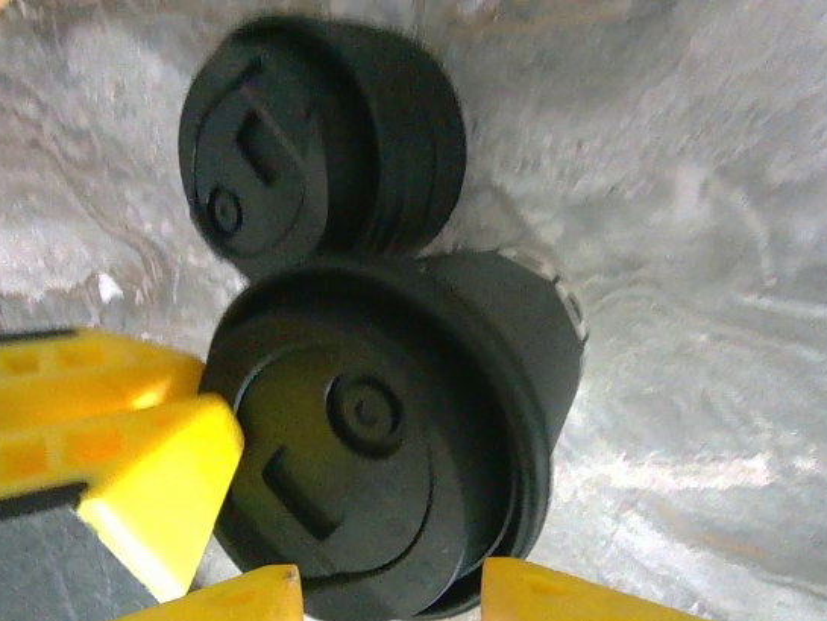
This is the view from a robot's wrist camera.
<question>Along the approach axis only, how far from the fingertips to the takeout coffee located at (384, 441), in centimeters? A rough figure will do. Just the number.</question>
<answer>3</answer>
